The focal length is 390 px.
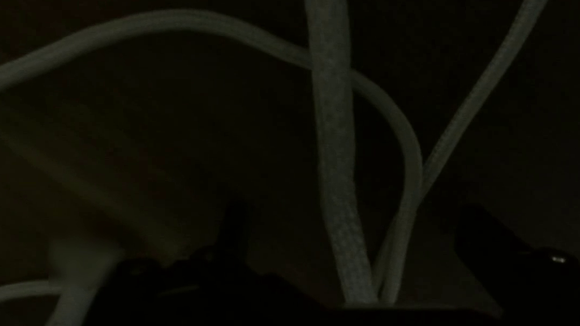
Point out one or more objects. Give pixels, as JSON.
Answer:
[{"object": "white ropes", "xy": [333, 102]}]

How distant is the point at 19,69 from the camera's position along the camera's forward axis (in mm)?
137

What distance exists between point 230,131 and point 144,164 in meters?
0.036

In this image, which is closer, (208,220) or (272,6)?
(272,6)

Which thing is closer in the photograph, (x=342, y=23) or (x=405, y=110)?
(x=342, y=23)

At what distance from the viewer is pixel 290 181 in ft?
0.519

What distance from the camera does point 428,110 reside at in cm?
15.3

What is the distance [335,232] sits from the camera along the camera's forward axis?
0.490 ft

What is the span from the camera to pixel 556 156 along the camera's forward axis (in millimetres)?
163

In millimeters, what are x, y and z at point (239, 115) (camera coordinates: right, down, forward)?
(-19, -18, 149)

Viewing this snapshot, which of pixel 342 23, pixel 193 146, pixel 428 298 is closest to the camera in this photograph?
pixel 342 23

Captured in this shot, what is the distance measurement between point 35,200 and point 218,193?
7.2 cm

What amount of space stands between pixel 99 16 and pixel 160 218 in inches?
3.11

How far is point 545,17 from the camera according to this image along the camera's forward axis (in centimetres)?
14.6

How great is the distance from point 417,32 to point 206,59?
0.253ft

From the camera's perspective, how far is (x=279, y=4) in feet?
0.454

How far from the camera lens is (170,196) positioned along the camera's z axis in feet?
0.515

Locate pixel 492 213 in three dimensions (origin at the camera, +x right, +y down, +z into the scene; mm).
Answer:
(85, 21, 168)
